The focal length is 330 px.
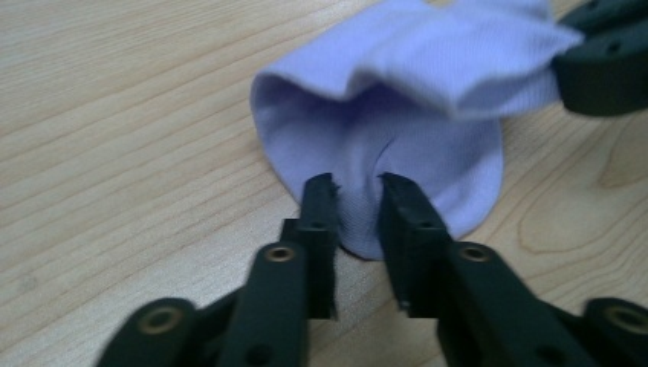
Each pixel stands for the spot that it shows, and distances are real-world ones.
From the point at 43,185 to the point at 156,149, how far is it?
4.0cm

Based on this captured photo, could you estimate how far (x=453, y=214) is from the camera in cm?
9.7

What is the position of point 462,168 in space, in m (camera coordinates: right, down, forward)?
(0.042, -0.005, 0.101)

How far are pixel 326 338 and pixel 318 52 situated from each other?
8.2cm

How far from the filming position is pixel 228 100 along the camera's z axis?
133mm

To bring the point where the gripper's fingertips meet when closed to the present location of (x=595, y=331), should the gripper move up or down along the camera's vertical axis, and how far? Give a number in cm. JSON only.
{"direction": "down", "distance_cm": 1.7}

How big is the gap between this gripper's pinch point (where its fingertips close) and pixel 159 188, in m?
0.068

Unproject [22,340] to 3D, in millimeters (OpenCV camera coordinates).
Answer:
(-88, 46, 96)

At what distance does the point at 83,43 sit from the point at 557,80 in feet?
0.581

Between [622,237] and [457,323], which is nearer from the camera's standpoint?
[457,323]

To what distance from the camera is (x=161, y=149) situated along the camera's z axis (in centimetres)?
12.3

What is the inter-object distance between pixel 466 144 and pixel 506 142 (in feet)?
0.123

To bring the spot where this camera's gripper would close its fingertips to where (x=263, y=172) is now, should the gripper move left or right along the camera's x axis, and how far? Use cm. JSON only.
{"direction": "left", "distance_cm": 3.1}

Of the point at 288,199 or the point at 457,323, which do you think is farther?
the point at 288,199

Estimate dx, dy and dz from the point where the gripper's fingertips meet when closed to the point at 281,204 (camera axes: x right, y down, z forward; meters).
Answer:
(-0.024, 0.000, 0.001)

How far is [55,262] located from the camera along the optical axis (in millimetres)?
106

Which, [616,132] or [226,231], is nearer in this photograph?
[226,231]

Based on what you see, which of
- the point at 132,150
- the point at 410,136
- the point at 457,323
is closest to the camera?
the point at 457,323

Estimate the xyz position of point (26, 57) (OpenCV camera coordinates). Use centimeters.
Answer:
(-12.5, -5.3, 13.9)

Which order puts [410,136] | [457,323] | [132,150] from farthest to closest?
[132,150]
[410,136]
[457,323]

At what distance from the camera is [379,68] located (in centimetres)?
7.7

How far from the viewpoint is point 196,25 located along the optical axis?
5.88 inches

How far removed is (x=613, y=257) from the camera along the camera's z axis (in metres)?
0.111

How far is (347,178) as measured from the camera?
99mm

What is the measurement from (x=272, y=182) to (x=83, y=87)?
0.091 m

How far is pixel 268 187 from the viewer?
117 mm
